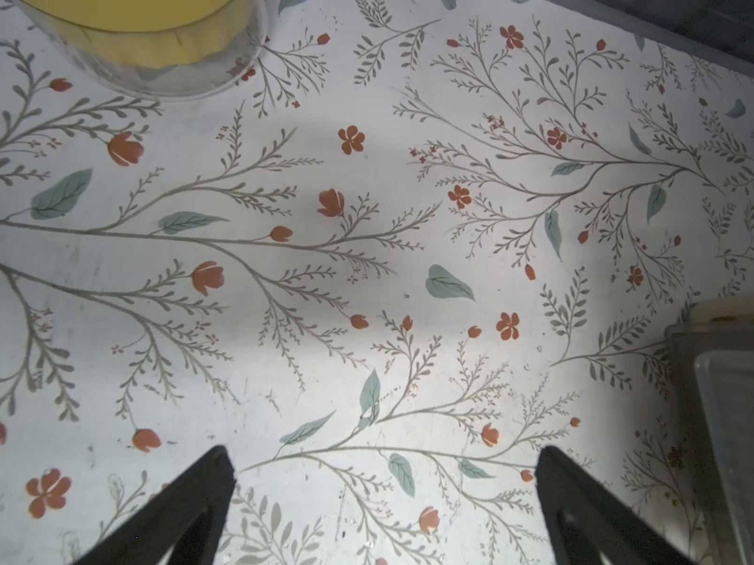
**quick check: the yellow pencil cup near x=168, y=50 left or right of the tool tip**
Left

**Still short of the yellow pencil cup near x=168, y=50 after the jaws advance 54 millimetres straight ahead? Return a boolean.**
True

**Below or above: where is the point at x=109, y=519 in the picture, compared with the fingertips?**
Below

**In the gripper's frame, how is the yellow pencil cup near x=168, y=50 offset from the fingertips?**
Left: 92 millimetres, up: 110 millimetres, forward: 101 millimetres

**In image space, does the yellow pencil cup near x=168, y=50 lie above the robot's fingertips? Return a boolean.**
True

